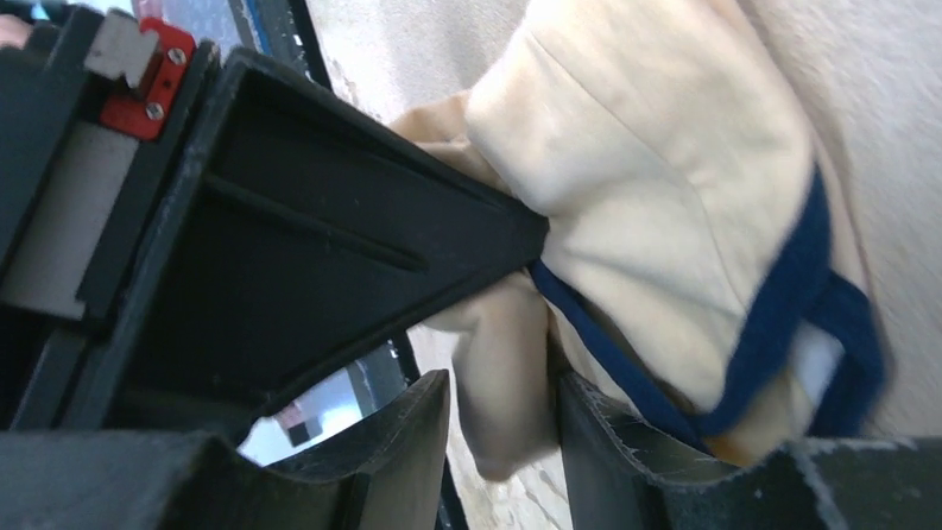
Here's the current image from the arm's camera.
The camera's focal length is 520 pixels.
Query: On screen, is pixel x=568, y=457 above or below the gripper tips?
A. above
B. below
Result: B. below
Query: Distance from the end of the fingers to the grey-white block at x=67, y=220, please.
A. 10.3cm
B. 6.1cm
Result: A. 10.3cm
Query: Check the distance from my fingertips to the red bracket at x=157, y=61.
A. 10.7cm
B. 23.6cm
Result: A. 10.7cm
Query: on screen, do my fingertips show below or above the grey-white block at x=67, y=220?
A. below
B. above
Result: A. below
